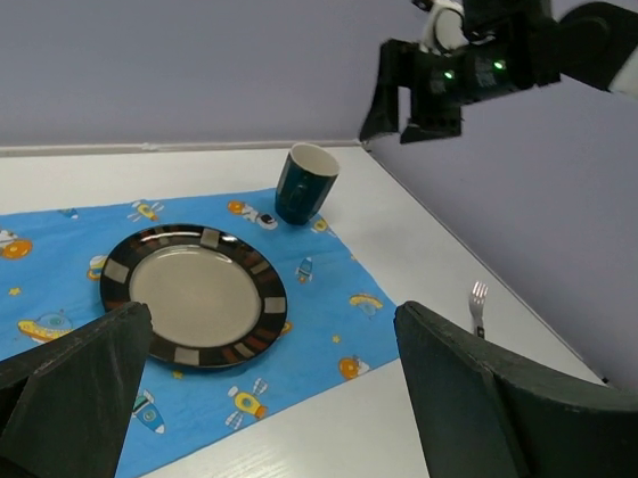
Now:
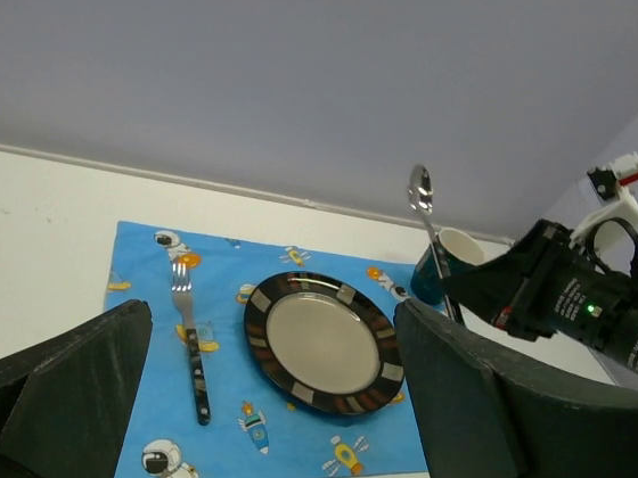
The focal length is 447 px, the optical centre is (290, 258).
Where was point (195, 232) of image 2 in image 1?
[17, 213]
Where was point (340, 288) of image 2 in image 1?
[202, 233]
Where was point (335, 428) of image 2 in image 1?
[230, 380]
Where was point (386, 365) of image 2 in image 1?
[268, 300]
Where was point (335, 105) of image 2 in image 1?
[144, 28]
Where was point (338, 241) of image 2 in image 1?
[191, 182]
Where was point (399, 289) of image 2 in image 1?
[265, 217]
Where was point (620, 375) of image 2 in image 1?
[472, 243]
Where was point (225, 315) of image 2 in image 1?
[78, 300]
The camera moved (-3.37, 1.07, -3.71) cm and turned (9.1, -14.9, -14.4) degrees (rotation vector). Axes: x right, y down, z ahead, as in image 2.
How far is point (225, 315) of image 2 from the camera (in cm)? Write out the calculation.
Same point in image 1: (78, 300)
Lens distortion: small
With the camera's turn undone = (78, 300) rotated by (-9.1, 14.9, 14.4) degrees = (192, 329)
Shift in x = 192 - 225 = -33 px
Pixels from centre = 192 - 290 = -98 px
Depth = (focal length * move right - pixels from centre * move ahead) / shift = (447 * (-3.37) - (-98) * (-3.71)) / (-33) = (-1506.39 - 363.58) / (-33) = -1869.97 / (-33) = 56.7 cm
